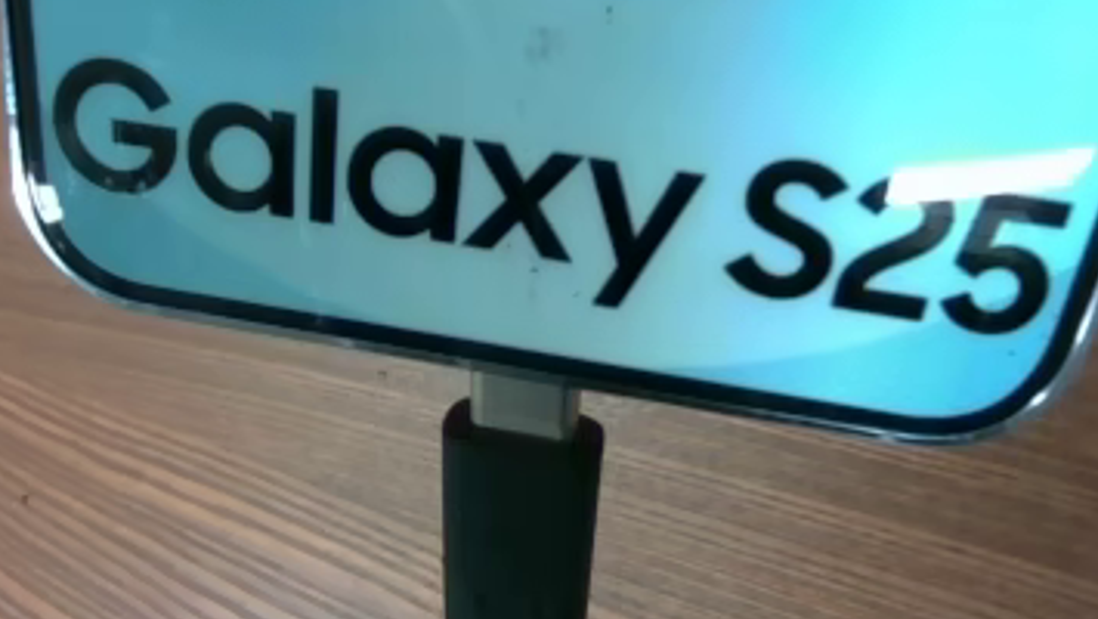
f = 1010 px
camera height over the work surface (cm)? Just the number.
26.5
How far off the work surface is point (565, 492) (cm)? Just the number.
19.6
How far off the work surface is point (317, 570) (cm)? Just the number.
0.0
